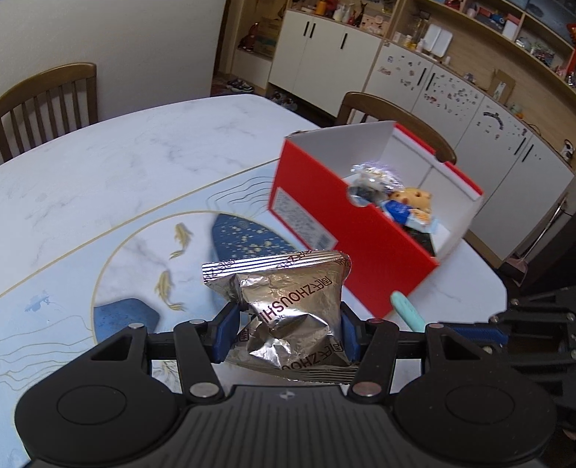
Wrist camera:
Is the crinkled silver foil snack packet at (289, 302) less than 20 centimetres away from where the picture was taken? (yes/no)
Yes.
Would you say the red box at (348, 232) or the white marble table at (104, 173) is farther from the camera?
The white marble table.
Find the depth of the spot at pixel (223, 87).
About 254.2 centimetres.
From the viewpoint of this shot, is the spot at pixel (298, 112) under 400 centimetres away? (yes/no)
Yes.
